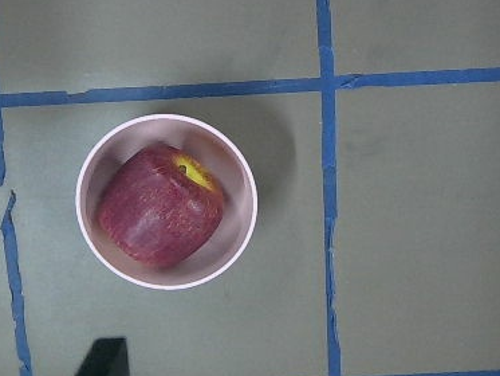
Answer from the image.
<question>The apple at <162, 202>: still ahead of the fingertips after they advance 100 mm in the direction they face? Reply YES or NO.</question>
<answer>YES</answer>
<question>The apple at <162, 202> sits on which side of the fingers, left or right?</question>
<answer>left</answer>
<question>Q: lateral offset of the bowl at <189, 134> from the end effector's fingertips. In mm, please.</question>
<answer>left: 70</answer>
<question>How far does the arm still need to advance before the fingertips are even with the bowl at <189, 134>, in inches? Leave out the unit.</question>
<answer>11.1</answer>
